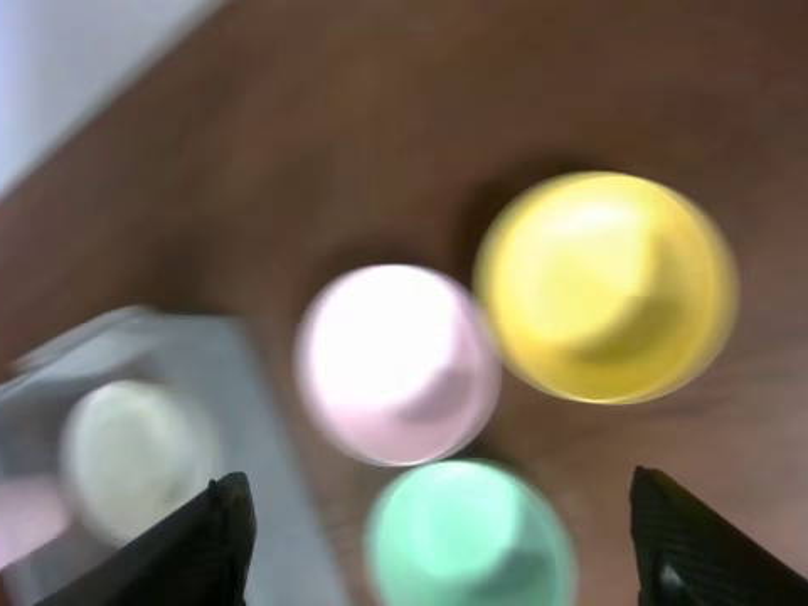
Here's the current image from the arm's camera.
How far must I translate sideways so my jaws align with the green cup? Measure in cm. Reply in plain English.
Around 2.6 cm right.
If the end effector travels 30 cm straight along where it's pointed, does it stop short of the green cup? Write 1 for yes and 0 for no.
0
Before grasping, in my camera's picture, do I need to go up or down to point straight at the green cup? Reply in plain English.
Move the hand down.
